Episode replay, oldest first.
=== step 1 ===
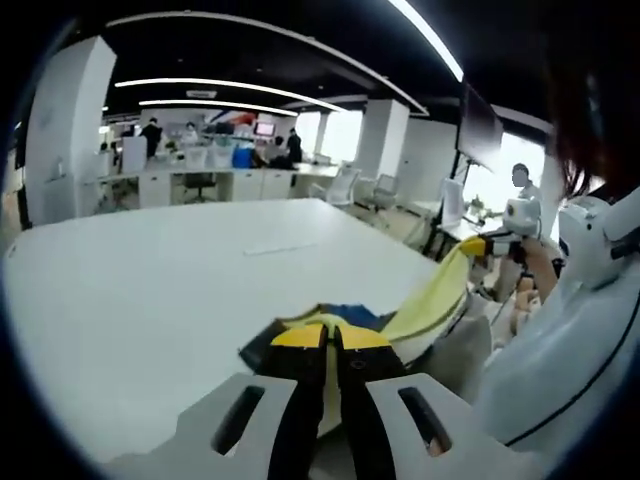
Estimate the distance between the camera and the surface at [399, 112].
13.2 ft
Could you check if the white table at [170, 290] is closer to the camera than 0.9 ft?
no
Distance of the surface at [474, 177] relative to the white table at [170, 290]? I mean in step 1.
16.1 ft
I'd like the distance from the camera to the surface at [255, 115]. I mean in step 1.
20.0 ft
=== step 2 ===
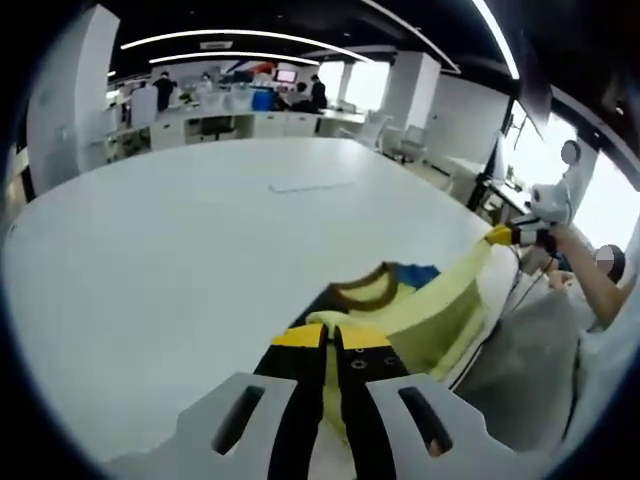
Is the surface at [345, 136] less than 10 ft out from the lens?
yes
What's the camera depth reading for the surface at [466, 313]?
1.0 ft
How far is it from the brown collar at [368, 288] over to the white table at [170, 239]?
1.2 ft
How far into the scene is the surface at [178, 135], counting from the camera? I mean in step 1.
15.0 ft
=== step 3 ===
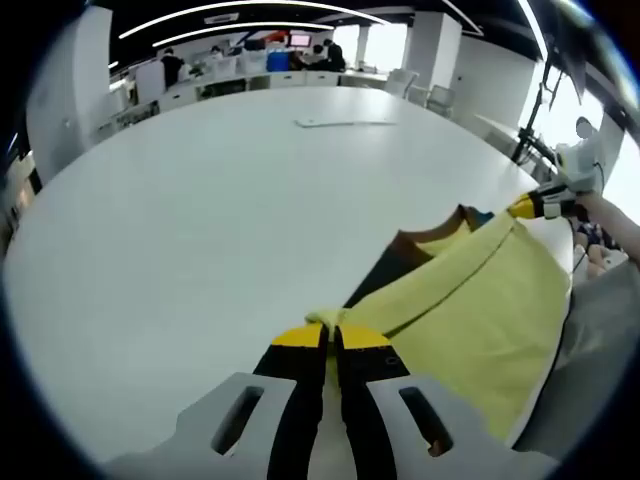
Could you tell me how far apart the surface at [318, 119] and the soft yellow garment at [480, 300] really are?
1.5 ft
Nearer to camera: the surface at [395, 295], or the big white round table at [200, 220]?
the surface at [395, 295]
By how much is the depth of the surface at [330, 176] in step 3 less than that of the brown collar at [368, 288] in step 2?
0.2 ft
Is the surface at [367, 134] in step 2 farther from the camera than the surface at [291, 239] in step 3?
yes
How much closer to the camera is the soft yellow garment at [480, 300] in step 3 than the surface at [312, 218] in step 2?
1.1 ft
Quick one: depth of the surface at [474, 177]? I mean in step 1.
11.8 ft
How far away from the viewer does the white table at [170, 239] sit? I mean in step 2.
1.1 ft
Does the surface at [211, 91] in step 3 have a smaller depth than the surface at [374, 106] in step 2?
yes
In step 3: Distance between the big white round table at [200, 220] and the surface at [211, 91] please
10.9 ft
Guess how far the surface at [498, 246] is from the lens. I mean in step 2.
1.9 ft
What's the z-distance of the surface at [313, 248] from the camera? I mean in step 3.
0.6 ft
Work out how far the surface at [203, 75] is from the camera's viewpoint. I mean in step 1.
10.3 ft
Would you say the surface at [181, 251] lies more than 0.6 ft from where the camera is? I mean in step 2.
yes
